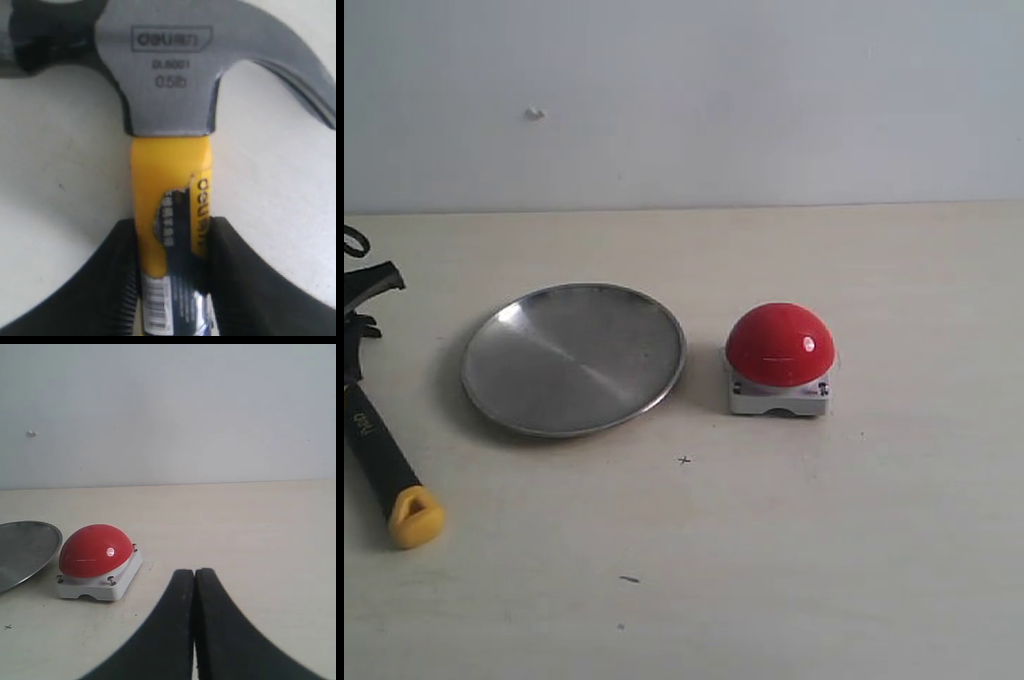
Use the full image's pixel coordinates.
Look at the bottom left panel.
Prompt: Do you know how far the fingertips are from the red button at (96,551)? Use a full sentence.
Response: The straight-line distance between the gripper tips and the red button at (96,551) is 307 mm.

